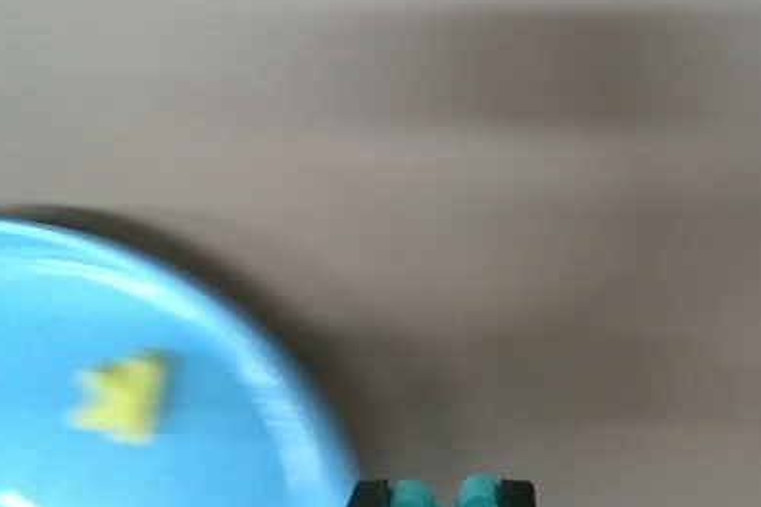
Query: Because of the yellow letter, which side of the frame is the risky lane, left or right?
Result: left
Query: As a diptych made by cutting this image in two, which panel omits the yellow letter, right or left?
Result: right
